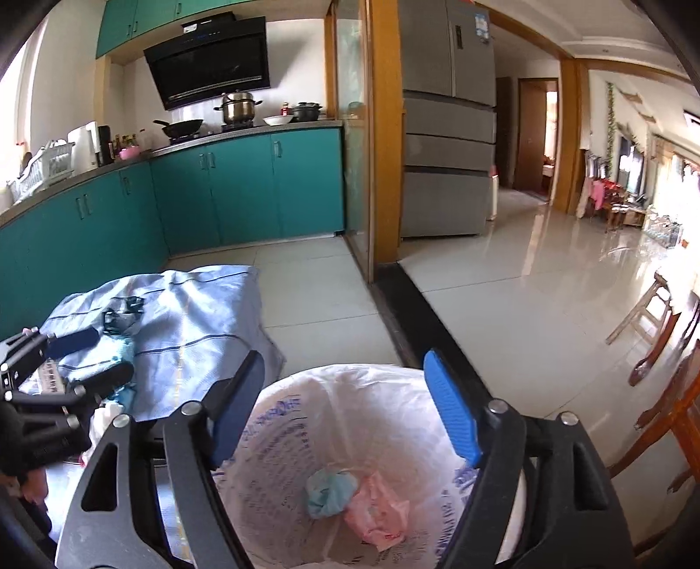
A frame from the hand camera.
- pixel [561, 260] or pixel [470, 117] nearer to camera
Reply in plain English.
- Pixel [470, 117], by the look of it.
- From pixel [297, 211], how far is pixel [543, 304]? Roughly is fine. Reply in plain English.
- About 1.6 metres.
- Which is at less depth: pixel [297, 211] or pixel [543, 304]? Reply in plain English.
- Pixel [543, 304] is in front.
